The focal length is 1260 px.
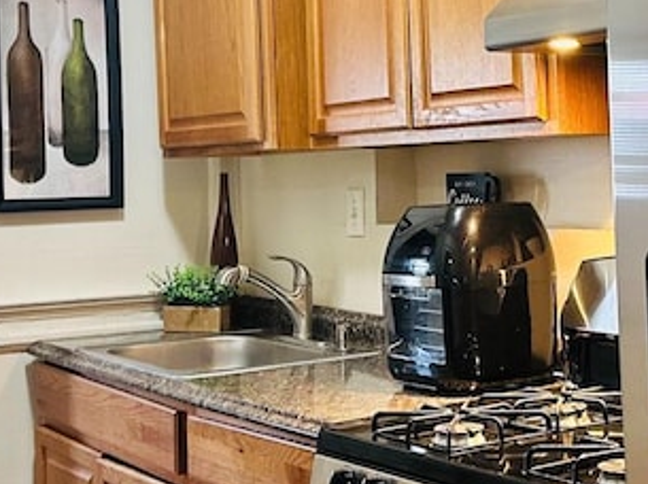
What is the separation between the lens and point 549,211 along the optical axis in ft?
8.56

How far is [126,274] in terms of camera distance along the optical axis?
11.8 feet

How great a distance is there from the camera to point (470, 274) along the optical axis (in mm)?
2323

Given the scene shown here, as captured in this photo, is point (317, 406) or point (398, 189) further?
point (398, 189)

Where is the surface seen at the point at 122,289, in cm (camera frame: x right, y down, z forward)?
(-57, 14, 360)

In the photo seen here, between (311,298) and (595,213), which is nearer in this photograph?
(595,213)

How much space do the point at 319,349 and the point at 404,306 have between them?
0.76 metres

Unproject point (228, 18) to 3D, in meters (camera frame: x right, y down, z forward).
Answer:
(-0.23, -0.54, 3.04)

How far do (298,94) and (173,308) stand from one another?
2.95 ft

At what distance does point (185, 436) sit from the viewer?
8.57 feet

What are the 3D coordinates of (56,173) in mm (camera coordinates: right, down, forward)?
(-733, -190, 3488)

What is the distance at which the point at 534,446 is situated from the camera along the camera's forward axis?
182 cm

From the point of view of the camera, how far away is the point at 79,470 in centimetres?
315

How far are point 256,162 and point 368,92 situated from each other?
107 cm

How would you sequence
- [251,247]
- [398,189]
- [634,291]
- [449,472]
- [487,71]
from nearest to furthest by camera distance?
1. [634,291]
2. [449,472]
3. [487,71]
4. [398,189]
5. [251,247]

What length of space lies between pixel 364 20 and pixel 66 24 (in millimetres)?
1165

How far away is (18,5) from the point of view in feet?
11.2

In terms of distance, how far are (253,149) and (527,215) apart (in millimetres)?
840

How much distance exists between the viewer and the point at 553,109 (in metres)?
2.19

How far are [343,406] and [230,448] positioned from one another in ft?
0.88

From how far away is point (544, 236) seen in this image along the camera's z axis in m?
2.40

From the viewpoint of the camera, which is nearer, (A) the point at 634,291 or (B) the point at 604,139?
(A) the point at 634,291

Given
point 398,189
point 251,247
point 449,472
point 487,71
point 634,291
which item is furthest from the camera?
point 251,247
